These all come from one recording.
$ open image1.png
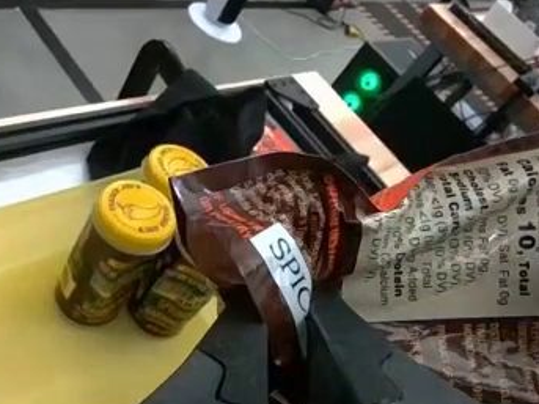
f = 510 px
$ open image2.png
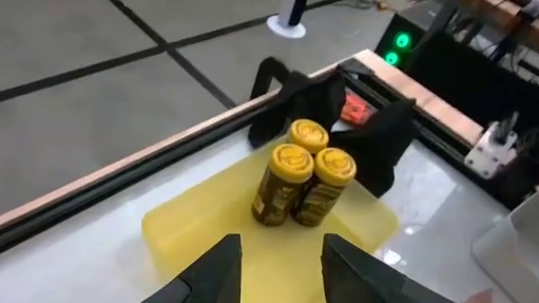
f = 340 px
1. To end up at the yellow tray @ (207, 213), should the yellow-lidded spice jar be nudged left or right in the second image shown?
left
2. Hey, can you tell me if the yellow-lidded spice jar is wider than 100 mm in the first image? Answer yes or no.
no
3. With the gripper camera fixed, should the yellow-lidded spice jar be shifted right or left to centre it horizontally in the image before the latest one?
right
